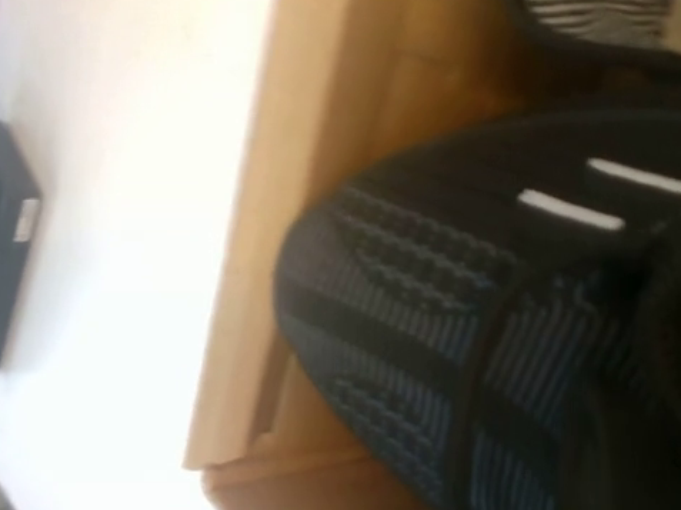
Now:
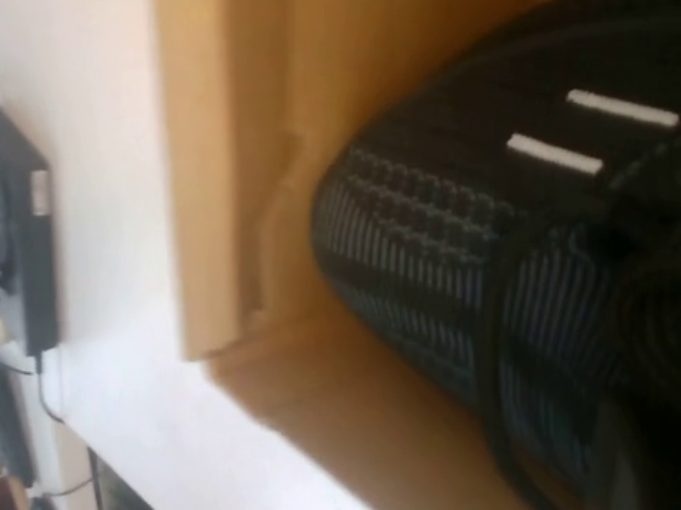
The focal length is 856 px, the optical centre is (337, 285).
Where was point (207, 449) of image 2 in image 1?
out of view
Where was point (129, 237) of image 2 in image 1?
[106, 287]
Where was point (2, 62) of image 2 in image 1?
[24, 85]
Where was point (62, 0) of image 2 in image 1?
[106, 49]
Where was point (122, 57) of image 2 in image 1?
[151, 119]
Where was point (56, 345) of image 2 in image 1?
out of view
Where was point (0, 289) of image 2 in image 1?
out of view
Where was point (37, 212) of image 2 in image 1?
[18, 237]
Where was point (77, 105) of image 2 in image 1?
[91, 148]
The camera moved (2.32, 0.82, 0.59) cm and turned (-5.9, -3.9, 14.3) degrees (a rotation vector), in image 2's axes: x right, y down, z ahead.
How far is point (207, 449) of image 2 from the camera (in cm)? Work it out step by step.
Same point in image 1: out of view, so can't triangulate
Depth by eye ≈ 59.0 cm
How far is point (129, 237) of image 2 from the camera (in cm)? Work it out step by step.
Same point in image 1: (106, 287)
Lens distortion: small
With the camera's turn undone = (106, 287) rotated by (5.9, 3.9, -14.3) degrees = (163, 249)
Disparity in x = 163 - 129 = 34 px
Pixels from centre = 163 - 337 = -174 px
Depth = (focal length × move right - pixels from centre × move ahead) / disparity = (856 × 2.32 - (-174) × 0.59) / 34 = (1985.92 - (-102.66)) / 34 = 2088.58 / 34 = 61.4 cm
